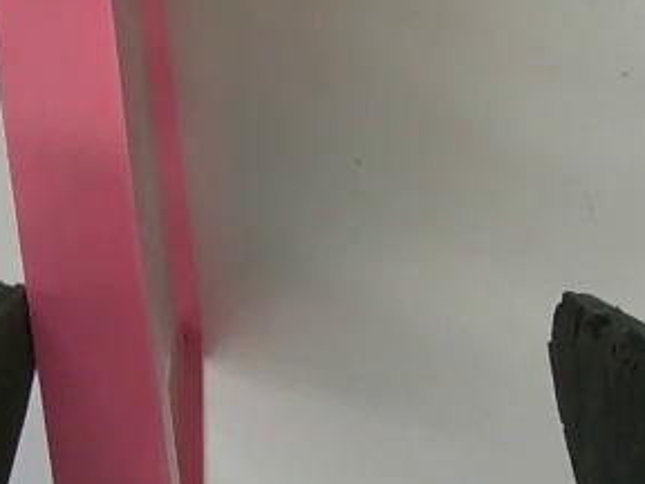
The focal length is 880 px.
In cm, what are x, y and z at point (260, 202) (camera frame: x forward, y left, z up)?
(44.6, 3.1, 2.0)

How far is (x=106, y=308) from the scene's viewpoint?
0.141 metres

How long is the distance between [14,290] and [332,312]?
0.306 meters

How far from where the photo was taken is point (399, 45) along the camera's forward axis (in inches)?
15.64

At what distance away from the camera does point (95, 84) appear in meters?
0.134

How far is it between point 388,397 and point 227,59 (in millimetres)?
186

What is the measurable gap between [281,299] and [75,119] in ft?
1.050

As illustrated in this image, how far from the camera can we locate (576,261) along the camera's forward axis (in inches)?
15.00

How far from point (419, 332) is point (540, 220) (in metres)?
0.080

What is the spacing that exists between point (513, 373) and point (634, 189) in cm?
9.9

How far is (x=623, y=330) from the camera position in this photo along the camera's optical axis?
11.9cm

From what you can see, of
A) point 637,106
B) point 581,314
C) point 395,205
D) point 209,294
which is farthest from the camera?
point 209,294

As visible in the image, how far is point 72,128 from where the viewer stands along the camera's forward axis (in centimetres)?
13.5

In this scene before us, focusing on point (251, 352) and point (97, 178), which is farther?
point (251, 352)

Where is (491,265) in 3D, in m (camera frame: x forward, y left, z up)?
(0.398, -0.076, -0.010)

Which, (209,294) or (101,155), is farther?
(209,294)

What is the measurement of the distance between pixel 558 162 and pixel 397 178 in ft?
0.244

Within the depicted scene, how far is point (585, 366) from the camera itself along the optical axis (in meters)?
0.132

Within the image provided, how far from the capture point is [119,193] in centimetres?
13.7

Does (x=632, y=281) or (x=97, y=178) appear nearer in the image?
(x=97, y=178)

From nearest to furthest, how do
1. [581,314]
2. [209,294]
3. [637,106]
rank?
[581,314] → [637,106] → [209,294]

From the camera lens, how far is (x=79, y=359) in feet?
0.470

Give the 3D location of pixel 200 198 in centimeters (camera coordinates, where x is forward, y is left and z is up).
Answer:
(46.2, 6.4, 2.3)
